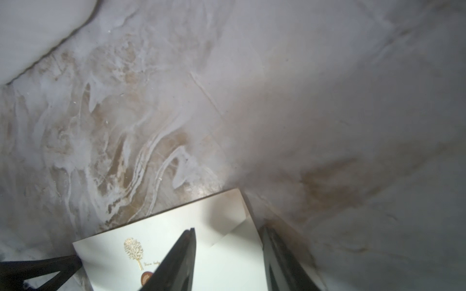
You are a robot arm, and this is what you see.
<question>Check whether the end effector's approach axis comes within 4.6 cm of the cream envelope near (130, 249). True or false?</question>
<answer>false</answer>
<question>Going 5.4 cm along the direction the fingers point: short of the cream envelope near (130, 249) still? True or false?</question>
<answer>false</answer>
